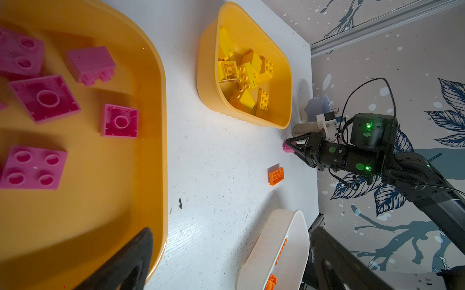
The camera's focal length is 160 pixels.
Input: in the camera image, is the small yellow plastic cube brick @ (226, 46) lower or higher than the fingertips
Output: higher
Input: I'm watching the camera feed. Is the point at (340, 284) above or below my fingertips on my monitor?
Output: below
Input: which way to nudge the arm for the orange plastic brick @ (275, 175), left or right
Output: right
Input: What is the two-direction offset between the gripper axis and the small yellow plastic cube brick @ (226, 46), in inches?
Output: left 0.2 in, then up 3.9 in
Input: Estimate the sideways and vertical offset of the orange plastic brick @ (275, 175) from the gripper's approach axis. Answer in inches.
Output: right 4.8 in, then down 7.4 in
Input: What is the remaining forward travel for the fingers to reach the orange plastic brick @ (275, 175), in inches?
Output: 11.5 in
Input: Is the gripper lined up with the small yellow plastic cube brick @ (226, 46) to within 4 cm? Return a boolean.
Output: false
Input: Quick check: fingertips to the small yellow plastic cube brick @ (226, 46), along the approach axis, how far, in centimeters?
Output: 26.2 cm
